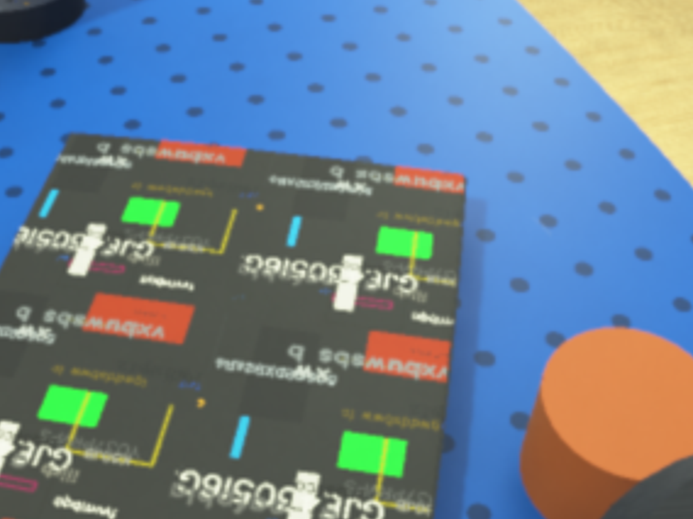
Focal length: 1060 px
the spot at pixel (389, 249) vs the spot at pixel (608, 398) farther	spot at pixel (389, 249)
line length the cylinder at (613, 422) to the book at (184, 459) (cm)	9.8
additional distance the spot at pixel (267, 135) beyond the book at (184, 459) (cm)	11.2
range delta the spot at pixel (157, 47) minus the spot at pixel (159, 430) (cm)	14.5
